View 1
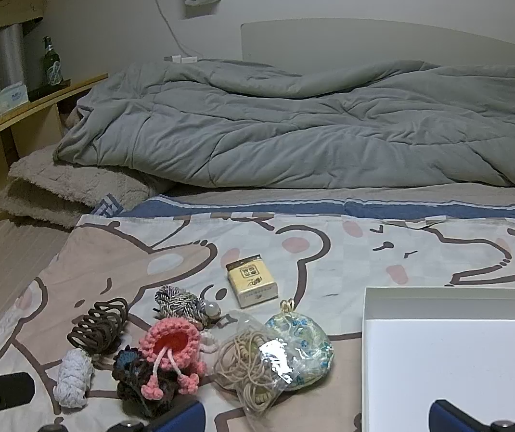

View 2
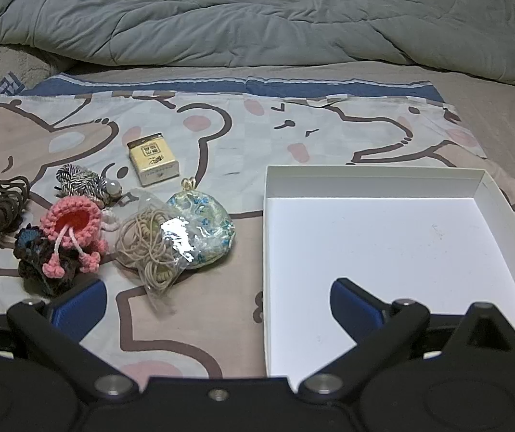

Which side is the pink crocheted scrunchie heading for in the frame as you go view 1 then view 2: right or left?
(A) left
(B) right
A

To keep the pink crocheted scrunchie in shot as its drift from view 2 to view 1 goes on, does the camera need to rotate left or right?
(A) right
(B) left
A

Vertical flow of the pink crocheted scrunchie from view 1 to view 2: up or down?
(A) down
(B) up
B

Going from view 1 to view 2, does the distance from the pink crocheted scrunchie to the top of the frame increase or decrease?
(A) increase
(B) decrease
B

